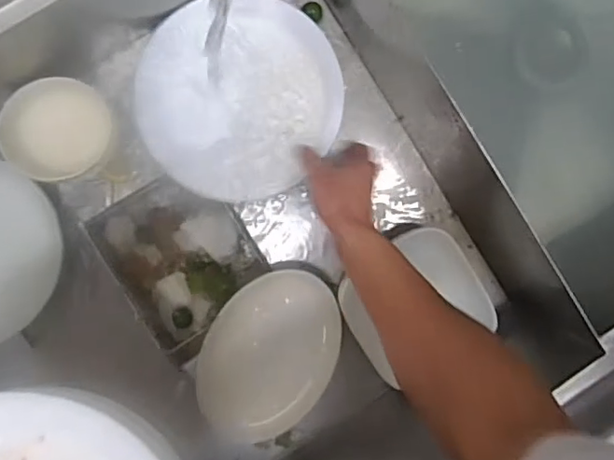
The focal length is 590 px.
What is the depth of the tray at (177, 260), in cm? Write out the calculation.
Opposite edges: (105, 209), (196, 355)
Actual span: about 20.6 cm
Apparent span = sqrt((196 - 105)^2 + (355 - 209)^2) = 172 px
Distance = focal length * actual span / apparent span = 590 * 20.6 / 172 = 70.7 cm
